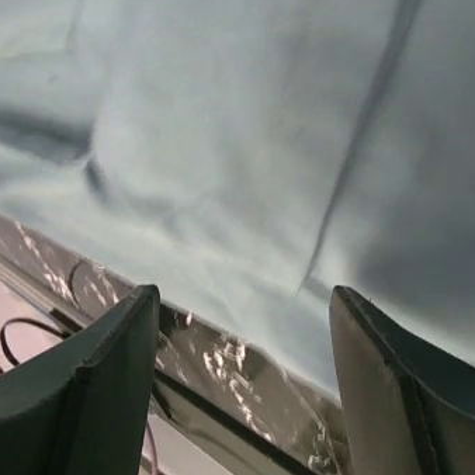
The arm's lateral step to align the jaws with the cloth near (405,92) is 4.0cm right.
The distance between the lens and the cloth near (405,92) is 13.3cm.
